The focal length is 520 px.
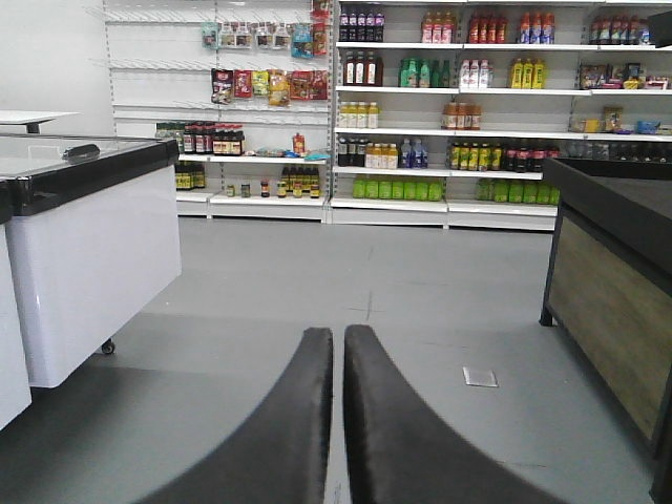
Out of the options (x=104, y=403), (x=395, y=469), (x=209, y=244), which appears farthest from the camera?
(x=209, y=244)

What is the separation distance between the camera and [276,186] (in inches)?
165.90

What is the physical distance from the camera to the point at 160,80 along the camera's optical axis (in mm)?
4172

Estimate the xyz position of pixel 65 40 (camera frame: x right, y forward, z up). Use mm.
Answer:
(-2082, 4121, 1529)

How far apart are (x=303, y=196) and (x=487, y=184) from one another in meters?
1.418

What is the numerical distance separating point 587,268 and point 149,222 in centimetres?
151.1

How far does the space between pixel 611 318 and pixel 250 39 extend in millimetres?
3301

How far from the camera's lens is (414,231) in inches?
149.51

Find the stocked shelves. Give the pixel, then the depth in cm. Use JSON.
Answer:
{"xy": [440, 104], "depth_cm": 398.4}

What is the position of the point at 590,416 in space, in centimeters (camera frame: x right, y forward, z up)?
(84.3, 170.7, -59.1)

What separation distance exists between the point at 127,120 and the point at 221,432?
337.1 cm

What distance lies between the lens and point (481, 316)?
95.31 inches

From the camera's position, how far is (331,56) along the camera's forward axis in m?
3.990

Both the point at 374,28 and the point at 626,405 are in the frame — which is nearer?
the point at 626,405

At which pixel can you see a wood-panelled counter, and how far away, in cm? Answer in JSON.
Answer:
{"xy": [603, 295], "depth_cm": 171.2}

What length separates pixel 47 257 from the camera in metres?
1.190

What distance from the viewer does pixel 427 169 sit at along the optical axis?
3.909m

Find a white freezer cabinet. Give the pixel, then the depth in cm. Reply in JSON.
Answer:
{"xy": [96, 242], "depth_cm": 138.7}

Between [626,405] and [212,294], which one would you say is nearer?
[626,405]

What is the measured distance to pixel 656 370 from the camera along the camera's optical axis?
1.361 metres
